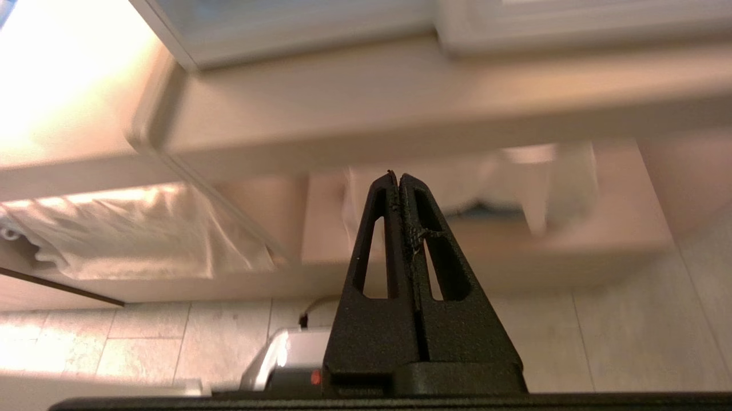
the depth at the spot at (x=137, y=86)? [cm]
54.5
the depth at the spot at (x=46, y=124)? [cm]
55.2
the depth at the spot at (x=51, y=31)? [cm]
68.1
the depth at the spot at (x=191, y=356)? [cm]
129.5
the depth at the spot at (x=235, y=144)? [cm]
46.0
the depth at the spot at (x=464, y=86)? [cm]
42.3
